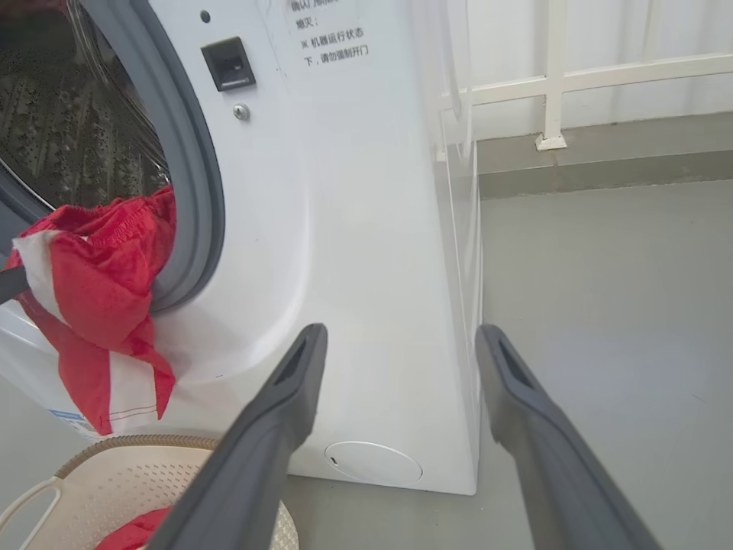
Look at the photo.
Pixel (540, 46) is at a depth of 73.2 cm.
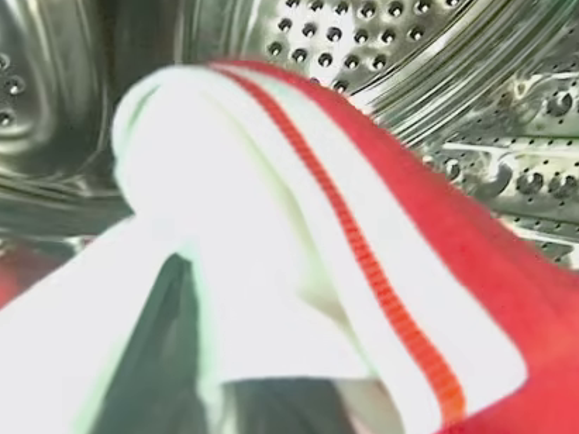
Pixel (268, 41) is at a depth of 35.0 cm.
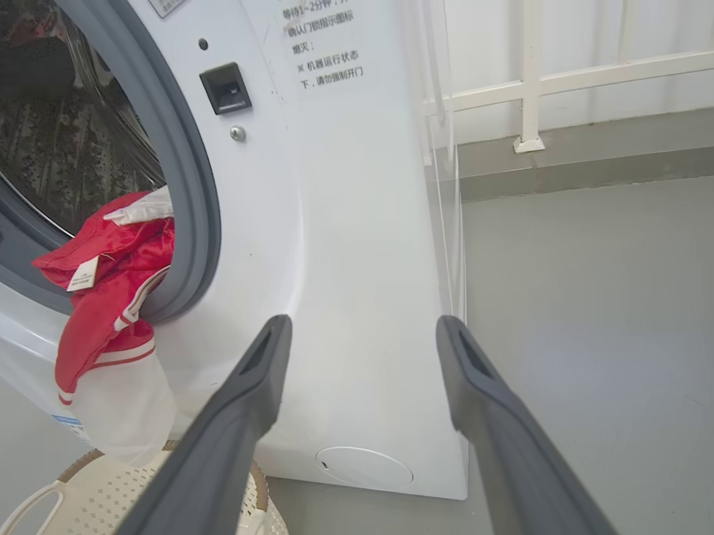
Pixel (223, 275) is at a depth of 26.6 cm.
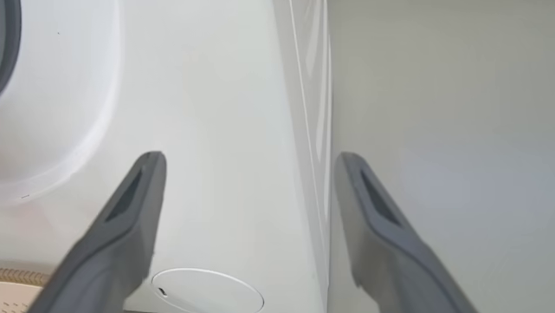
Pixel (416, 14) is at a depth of 76.4 cm.
